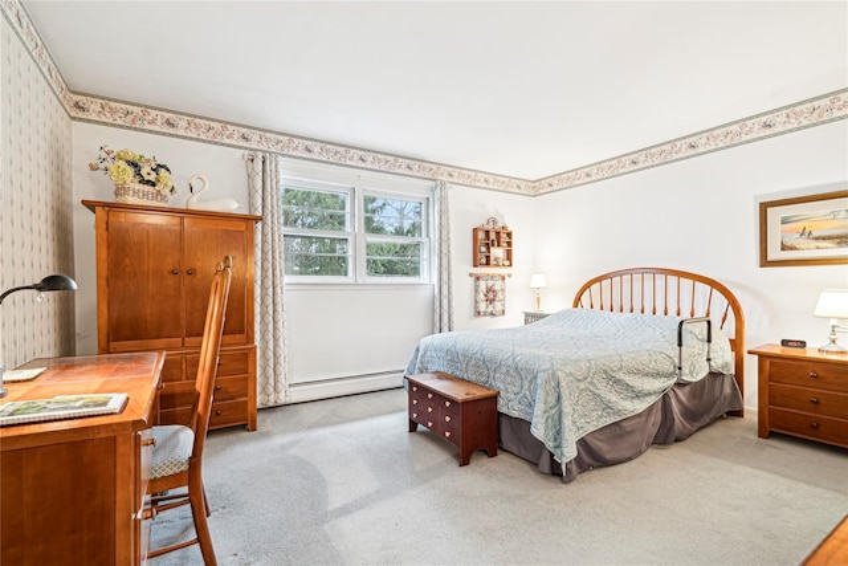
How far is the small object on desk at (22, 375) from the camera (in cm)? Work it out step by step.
Opposite edges: (3, 375), (45, 370)
True size ≈ 16.3 cm
Apparent size = √((45 - 3)² + (375 - 370)²) = 42 px
Focal length ≈ 400 px
Distance = focal length · true size / apparent size = 400 · 16.3 / 42 = 155.2 cm
